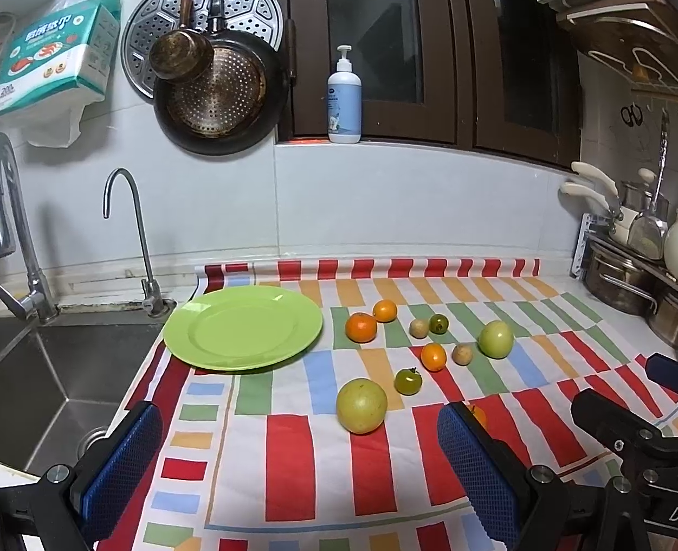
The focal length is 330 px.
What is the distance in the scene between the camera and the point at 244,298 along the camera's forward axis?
1.697ft

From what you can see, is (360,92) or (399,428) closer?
(399,428)

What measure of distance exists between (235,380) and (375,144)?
1.521 feet

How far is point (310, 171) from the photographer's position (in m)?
0.566

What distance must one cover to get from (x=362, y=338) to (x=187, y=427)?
242mm

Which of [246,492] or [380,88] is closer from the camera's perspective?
[246,492]

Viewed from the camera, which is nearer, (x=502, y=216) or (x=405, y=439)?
(x=405, y=439)

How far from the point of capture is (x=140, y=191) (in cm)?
52.7

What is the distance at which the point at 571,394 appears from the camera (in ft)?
1.074

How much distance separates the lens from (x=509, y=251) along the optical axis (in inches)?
26.74

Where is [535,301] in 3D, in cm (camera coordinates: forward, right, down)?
(56.9, 38.7, 4.1)

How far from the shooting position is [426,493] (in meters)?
0.225

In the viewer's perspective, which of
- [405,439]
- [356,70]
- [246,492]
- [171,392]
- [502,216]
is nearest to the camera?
[246,492]

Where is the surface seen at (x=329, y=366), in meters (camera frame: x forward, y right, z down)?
(0.383, -0.010, 0.108)

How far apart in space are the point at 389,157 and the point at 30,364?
31.64 inches

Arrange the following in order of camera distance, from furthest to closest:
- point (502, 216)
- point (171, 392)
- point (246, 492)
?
1. point (502, 216)
2. point (171, 392)
3. point (246, 492)

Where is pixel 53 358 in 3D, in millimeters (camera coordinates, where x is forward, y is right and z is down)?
(481, -581, 156)

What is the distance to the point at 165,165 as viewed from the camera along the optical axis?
0.518 meters

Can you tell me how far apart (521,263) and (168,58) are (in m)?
0.771

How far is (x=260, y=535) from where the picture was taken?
0.185 metres

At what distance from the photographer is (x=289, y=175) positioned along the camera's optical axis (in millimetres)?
564

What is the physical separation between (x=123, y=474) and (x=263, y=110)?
1.728 ft

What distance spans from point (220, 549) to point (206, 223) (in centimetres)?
52.7
